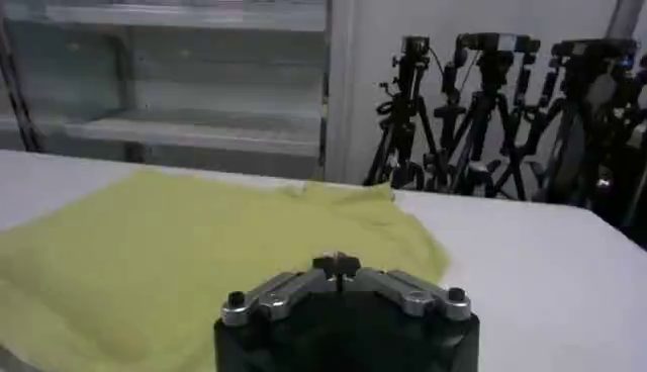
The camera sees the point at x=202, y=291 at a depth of 318mm.
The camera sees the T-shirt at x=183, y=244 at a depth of 393mm.
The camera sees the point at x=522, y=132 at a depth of 1277mm.
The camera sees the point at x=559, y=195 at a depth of 1058mm.
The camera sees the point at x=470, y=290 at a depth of 342mm.
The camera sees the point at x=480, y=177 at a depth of 1165mm.
